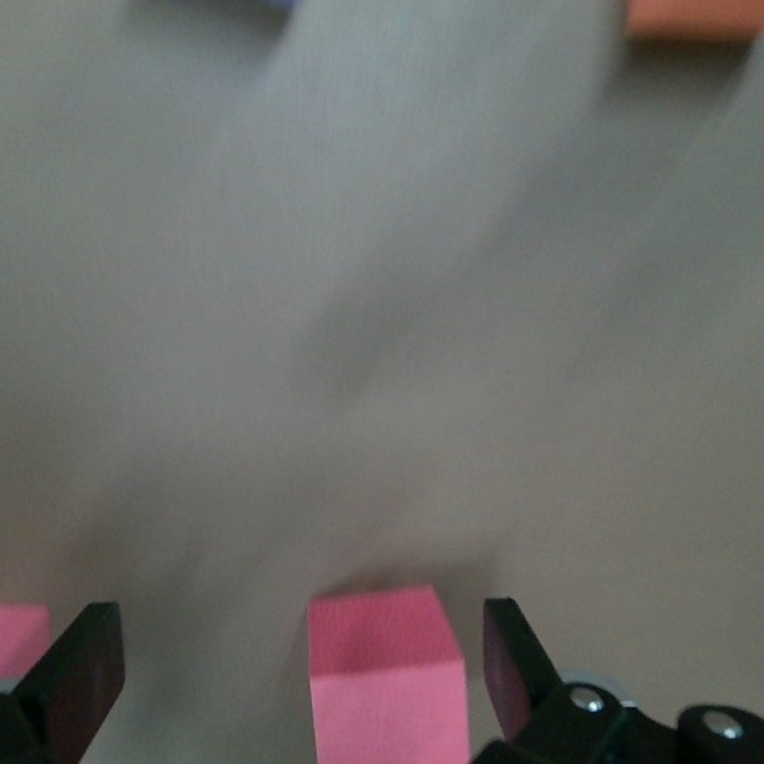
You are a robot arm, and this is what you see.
To approach the orange block near (734, 24) from its side facing away from the gripper, should you come in from the right or left, in the camera's view?
Answer:
right
After rotating the image 180 degrees, would the pink block near (384, 653) be shown lower than the orange block near (734, 24)?
Answer:
no
If the robot's rightward approach in the camera view was meant to end in line with the orange block near (734, 24), which error did it make, stopped short or overshot?
Answer:
stopped short
